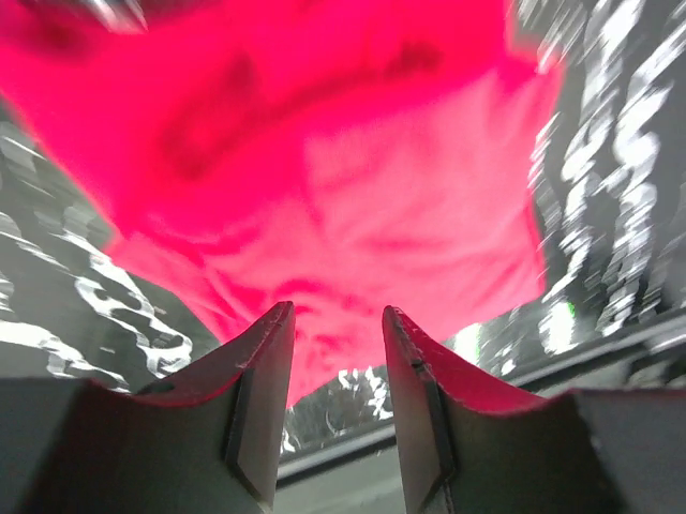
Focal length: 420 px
**Question:** Please tell me the depth of the t-shirt at (322, 161) as seen from the camera.
**Answer:** 0.191 m.

**Question:** Please report the left/right offset of the t-shirt at (322, 161) from the gripper.
**Answer:** 0.009 m to the left.

